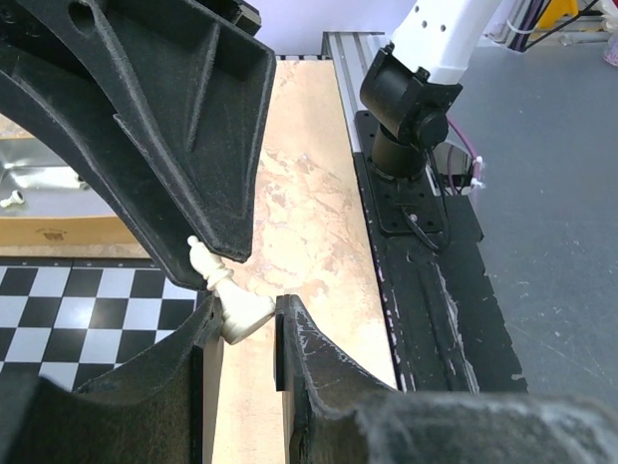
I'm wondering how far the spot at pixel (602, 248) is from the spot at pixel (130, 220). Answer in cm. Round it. Best guess: 52 cm.
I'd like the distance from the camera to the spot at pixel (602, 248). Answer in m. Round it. The depth is 0.49 m.
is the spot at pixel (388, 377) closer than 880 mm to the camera yes
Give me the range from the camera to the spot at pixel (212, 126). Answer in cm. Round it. Looks like 14 cm.
